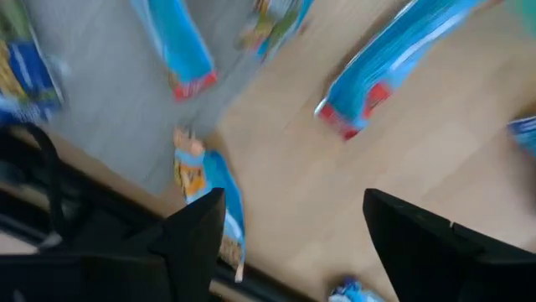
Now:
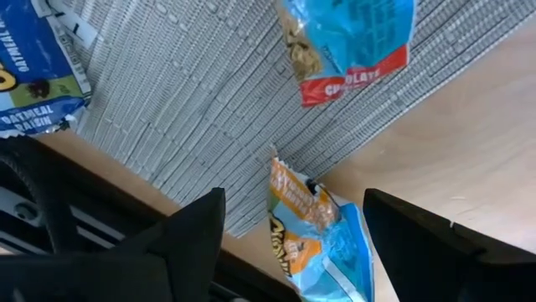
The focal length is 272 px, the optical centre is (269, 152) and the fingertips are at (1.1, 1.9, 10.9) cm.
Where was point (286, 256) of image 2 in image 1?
[183, 184]
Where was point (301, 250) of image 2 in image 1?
[191, 178]
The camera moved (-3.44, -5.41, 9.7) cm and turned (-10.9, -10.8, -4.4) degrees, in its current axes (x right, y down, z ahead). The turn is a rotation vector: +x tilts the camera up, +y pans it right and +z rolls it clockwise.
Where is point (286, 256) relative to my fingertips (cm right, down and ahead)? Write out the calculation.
Same point in image 1: (183, 184)
Lens distortion: small
Without the rotation = (183, 184) rotated by (10.9, 10.8, 4.4) degrees = (237, 127)
Parallax in y = 127 - 256 = -129 px
Pixels from centre = 127 - 152 = -25 px
Depth = (focal length * move down - pixels from centre * move ahead) / parallax = (272 * (-5.41) - (-25) * 9.7) / (-129) = (-1471.52 - (-242.5)) / (-129) = -1229.02 / (-129) = 9.5 cm
Right of the camera = (x - centre x) * depth / focal length = (286 - 269) * 9.5 / 272 = 0.6 cm
Down from the camera = (y - centre y) * depth / focal length = (256 - 152) * 9.5 / 272 = 3.6 cm
Offset = (right, down, depth) - fingertips = (0.6, 3.6, 9.5) - (1.1, 1.9, 10.9) = (-0.5, 1.7, -1.4) cm
If I closed now, would that point be between the fingertips? maybe
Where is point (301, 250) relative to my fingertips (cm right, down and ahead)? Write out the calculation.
Same point in image 1: (191, 178)
Lens distortion: small
Without the rotation = (191, 178) rotated by (10.9, 10.8, 4.4) degrees = (245, 122)
Parallax in y = 122 - 250 = -128 px
Pixels from centre = 122 - 152 = -30 px
Depth = (focal length * move down - pixels from centre * move ahead) / parallax = (272 * (-5.41) - (-30) * 9.7) / (-128) = (-1471.52 - (-291)) / (-128) = -1180.52 / (-128) = 9.2 cm
Right of the camera = (x - centre x) * depth / focal length = (301 - 269) * 9.2 / 272 = 1.1 cm
Down from the camera = (y - centre y) * depth / focal length = (250 - 152) * 9.2 / 272 = 3.3 cm
Offset = (right, down, depth) - fingertips = (1.1, 3.3, 9.2) - (1.1, 1.9, 10.9) = (0.0, 1.4, -1.7) cm
If I closed now, would that point be between the fingertips? yes
